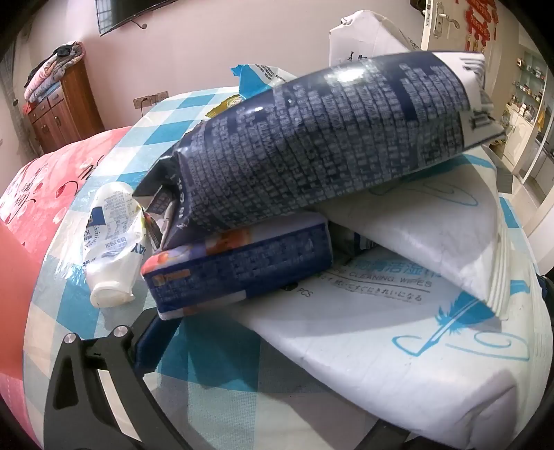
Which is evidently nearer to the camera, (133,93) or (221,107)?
(221,107)

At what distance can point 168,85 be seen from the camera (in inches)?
44.20

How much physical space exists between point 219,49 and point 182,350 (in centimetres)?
145.2

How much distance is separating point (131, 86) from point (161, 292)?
1.82m

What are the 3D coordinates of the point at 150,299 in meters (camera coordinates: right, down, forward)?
(-0.077, 0.046, 0.111)

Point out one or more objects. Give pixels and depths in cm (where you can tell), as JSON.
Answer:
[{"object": "red bedspread", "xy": [52, 180]}, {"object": "white carton", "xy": [364, 38]}, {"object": "crumpled white bottle", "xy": [111, 242], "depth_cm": 11.3}, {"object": "dark navy printed bag", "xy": [312, 138]}, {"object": "white wipes pack", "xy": [416, 339]}, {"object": "wooden cabinet", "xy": [62, 104]}]

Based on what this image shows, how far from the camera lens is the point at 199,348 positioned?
0.10 metres

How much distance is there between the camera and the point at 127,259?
0.10 m

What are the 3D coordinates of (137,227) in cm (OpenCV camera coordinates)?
(-9.1, 0.1, 12.1)

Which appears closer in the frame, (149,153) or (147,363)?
(147,363)

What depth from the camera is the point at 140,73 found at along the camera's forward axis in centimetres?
100.8

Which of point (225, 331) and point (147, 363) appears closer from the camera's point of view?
point (147, 363)

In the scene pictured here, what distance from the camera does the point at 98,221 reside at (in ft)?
0.39

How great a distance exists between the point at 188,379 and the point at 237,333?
0.04m

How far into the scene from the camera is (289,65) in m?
1.01

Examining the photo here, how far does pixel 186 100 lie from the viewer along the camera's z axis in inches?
12.10

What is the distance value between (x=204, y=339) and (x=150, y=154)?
0.684 ft

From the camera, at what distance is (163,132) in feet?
0.78
